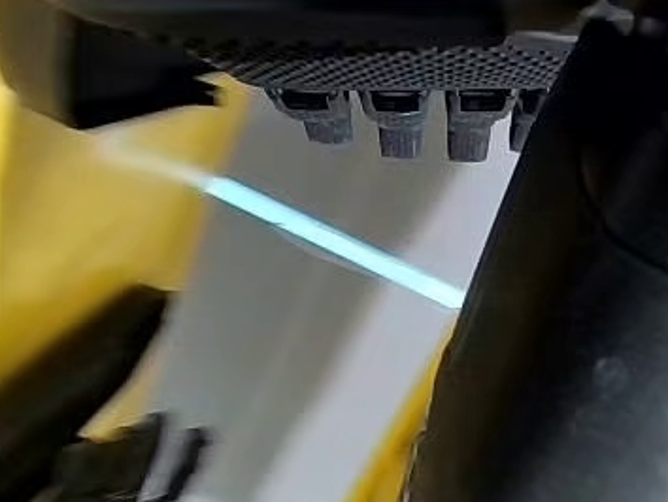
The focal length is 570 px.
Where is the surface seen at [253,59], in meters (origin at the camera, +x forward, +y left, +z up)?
(0.082, 0.011, 0.027)

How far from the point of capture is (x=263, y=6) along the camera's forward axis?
62mm

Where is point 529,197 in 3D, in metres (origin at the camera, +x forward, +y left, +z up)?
(0.063, -0.023, 0.006)

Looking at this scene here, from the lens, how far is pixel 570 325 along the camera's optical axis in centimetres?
6.1

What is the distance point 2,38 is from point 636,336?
1.097 feet

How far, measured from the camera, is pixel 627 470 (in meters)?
0.067

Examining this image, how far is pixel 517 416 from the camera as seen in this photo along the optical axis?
7.0 centimetres

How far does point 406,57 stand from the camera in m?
0.076

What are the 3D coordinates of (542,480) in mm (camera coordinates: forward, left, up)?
(72, -27, -30)

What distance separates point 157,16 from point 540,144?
4.6cm

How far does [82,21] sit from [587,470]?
1.043 feet

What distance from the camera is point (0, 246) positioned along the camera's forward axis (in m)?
0.419

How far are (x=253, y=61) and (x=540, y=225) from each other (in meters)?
0.048

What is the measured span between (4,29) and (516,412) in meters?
0.321

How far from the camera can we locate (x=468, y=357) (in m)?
0.077

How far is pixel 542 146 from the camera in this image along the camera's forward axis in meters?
0.060

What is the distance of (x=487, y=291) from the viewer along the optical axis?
72mm
